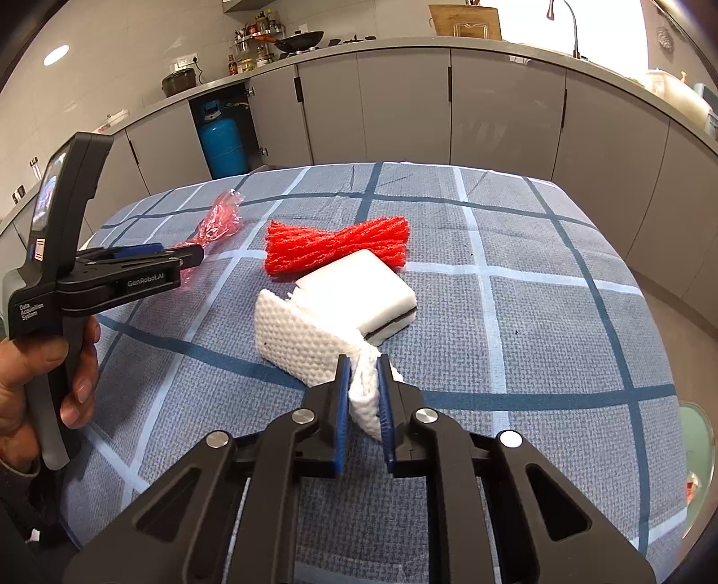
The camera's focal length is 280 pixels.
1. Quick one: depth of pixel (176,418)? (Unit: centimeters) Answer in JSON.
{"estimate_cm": 13.6}
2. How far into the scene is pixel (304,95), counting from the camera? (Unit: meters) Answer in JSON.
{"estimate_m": 1.173}
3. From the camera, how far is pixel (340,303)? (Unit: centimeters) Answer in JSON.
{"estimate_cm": 15.8}
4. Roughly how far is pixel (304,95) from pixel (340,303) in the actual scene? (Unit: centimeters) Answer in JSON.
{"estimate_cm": 150.0}
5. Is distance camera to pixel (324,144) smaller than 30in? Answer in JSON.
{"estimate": false}
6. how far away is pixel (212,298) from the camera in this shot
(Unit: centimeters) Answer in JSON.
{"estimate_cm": 20.6}
